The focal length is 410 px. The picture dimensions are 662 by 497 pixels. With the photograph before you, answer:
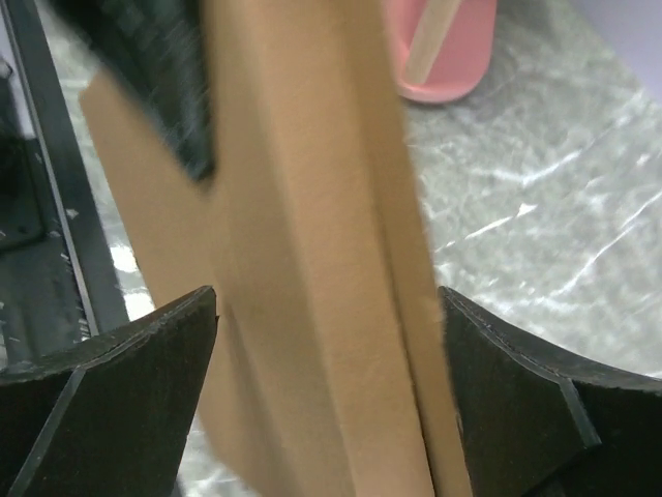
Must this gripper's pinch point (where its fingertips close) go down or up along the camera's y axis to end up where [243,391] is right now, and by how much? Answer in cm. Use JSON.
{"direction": "down", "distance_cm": 4.2}

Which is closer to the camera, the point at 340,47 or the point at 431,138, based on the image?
the point at 340,47

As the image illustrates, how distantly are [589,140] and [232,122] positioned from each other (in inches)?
20.95

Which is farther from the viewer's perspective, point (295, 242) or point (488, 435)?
point (295, 242)

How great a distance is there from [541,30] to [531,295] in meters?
0.408

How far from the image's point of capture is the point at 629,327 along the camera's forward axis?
417mm

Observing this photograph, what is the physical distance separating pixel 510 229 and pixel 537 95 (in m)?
0.210

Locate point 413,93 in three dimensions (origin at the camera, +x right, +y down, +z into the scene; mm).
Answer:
(86, -176, 467)

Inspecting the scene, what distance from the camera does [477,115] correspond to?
19.69 inches

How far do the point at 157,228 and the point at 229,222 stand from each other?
60 mm

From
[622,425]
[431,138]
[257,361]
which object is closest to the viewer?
[622,425]

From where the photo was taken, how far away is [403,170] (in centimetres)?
12.2

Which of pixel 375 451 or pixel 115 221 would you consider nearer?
pixel 375 451

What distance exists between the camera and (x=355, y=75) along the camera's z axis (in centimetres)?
11.7

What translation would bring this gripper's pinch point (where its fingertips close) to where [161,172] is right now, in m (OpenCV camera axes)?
(-0.064, -0.047, 0.009)

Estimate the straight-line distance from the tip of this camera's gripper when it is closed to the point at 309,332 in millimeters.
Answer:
29

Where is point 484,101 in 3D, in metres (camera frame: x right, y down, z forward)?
(0.184, -0.182, 0.510)

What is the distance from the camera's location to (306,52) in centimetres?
11.0

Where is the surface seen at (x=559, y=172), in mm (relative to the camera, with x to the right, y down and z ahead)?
(264, -88, 483)

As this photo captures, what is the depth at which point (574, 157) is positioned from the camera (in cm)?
49.6

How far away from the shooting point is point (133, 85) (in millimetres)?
130

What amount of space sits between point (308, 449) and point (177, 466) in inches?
1.89

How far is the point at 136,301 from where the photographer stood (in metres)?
0.361

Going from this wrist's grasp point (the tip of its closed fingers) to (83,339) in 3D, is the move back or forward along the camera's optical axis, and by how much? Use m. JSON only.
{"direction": "forward", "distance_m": 0.193}

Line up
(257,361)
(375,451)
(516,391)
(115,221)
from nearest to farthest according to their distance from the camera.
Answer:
(516,391) < (375,451) < (257,361) < (115,221)

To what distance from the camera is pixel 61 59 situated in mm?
449

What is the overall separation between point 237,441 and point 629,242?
1.551 ft
